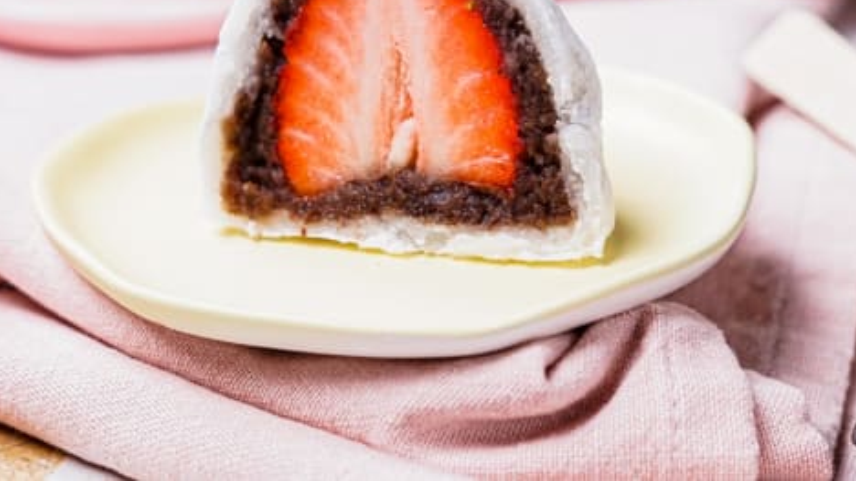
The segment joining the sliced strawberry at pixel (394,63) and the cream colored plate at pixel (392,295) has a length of 0.034 metres.
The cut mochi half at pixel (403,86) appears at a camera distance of 0.374 metres.
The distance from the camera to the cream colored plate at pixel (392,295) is 0.359 metres.
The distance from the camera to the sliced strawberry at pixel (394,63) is 0.373 metres.
